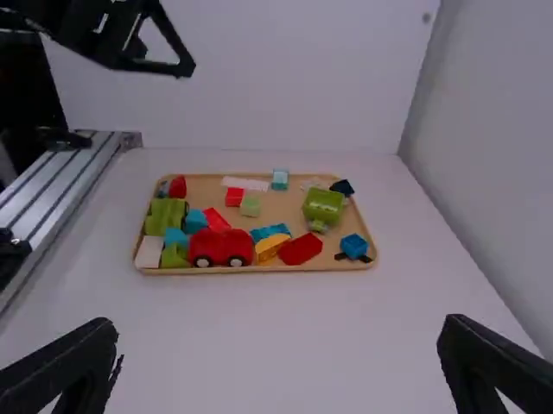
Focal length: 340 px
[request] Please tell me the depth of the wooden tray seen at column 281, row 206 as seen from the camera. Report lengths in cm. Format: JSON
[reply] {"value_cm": 64}
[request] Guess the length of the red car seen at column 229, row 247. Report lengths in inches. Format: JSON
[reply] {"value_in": 4}
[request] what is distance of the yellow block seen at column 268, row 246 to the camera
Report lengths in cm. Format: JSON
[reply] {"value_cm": 50}
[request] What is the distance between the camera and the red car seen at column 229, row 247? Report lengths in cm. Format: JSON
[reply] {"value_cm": 50}
